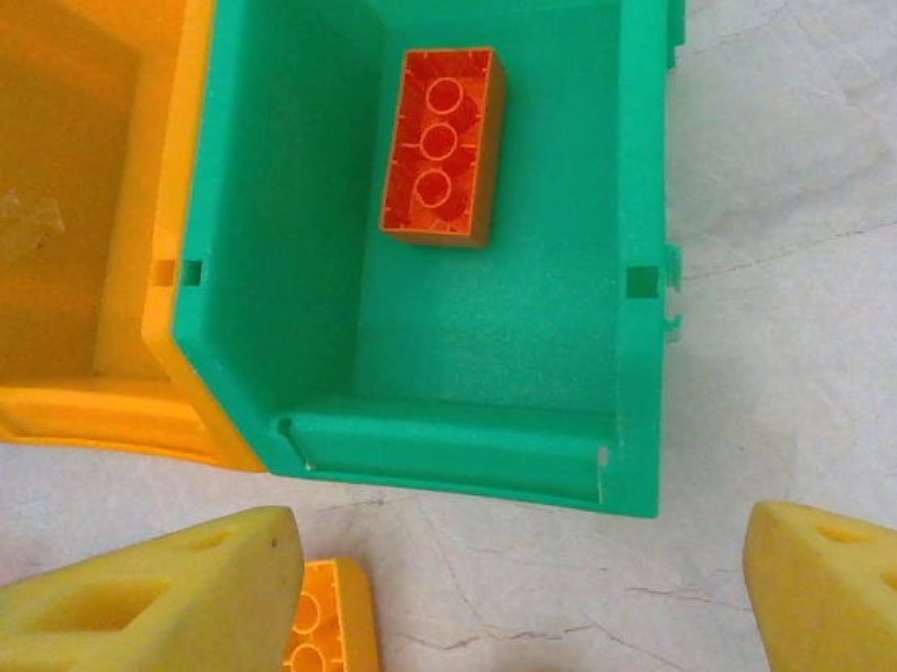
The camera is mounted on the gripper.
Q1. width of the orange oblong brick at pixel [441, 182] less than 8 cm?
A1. yes

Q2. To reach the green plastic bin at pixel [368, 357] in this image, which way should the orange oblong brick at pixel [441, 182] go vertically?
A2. down

